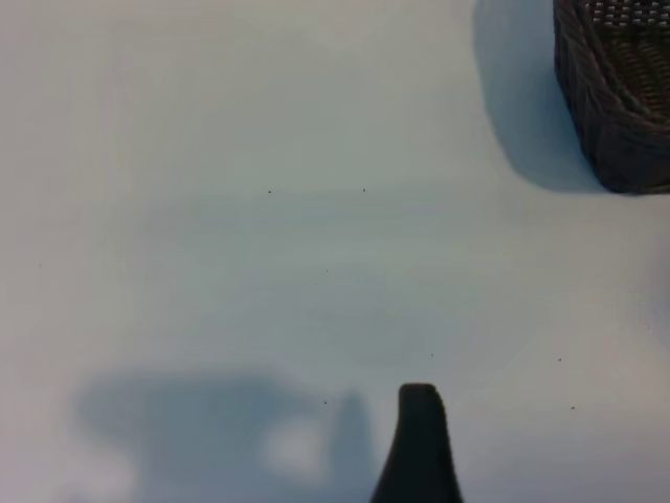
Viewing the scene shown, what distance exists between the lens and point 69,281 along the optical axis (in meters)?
0.29

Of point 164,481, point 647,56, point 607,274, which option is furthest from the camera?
point 647,56

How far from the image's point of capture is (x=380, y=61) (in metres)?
0.37

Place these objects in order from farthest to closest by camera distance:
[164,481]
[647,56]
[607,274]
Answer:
[647,56], [607,274], [164,481]

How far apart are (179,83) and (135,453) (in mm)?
228

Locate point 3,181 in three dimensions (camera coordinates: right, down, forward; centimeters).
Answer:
(-19.7, -3.2, 31.8)

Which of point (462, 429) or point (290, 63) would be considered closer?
point (462, 429)

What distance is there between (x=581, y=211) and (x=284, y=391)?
19.0cm

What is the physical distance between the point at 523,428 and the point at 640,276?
10.6 centimetres

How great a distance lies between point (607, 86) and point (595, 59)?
1.9 cm

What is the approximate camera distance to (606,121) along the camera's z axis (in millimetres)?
275

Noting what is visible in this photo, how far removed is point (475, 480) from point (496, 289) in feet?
0.30

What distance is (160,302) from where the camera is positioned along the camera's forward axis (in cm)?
28.0

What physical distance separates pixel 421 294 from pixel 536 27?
0.738 ft

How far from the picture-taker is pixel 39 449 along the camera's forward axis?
0.24 metres

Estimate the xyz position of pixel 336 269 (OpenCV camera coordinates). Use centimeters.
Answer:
(-0.3, 1.7, 28.8)

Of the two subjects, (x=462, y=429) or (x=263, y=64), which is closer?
(x=462, y=429)

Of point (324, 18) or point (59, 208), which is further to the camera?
point (324, 18)

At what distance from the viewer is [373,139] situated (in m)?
0.33

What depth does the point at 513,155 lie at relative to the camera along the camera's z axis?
0.33m

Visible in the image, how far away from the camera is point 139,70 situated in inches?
14.26

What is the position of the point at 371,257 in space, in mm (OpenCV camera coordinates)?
(16, 11, 291)

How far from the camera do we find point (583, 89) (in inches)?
11.86
